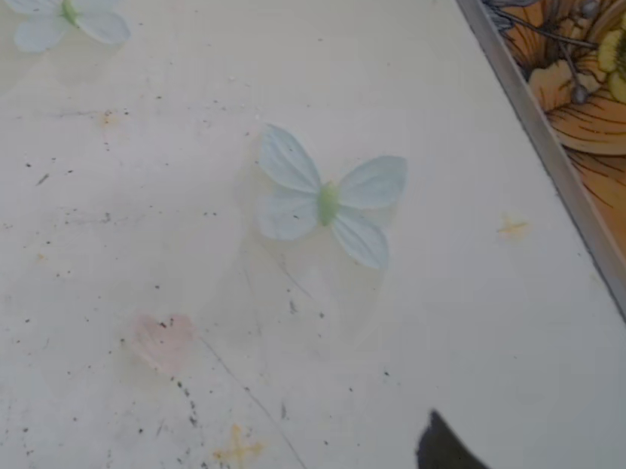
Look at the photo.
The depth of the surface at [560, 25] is 19 inches.
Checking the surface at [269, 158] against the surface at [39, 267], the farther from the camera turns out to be the surface at [269, 158].
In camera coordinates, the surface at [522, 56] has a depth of 21 inches.
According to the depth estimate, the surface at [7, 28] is 13 inches from the camera.
